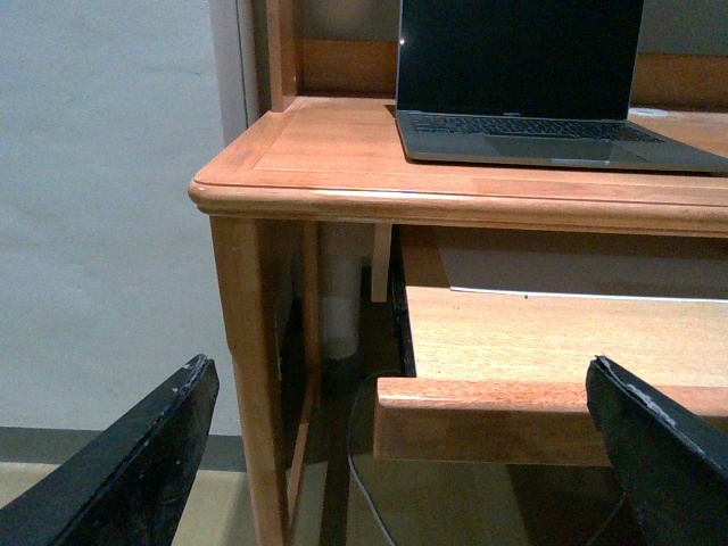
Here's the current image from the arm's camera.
(1) Determine whether point 279,528 is positioned at a distance of less than 100 cm from the camera. Return a boolean.
Solution: True
(2) camera distance: point 387,191 less than point 523,122? Return a boolean.
Solution: True
(3) Which of point 201,419 and point 115,113 is the camera farther from?
Solution: Point 115,113.
